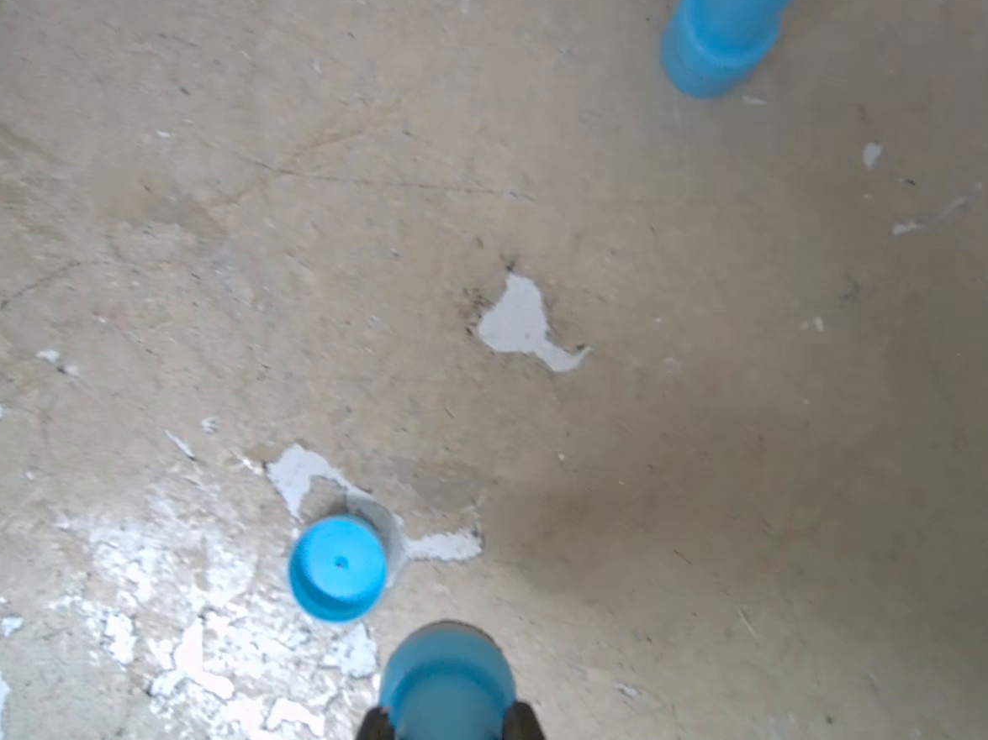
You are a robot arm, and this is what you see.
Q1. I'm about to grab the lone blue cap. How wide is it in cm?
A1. 2.7 cm.

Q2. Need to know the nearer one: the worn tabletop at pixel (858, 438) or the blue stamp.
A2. The blue stamp.

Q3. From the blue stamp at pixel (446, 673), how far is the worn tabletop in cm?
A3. 14.0 cm.

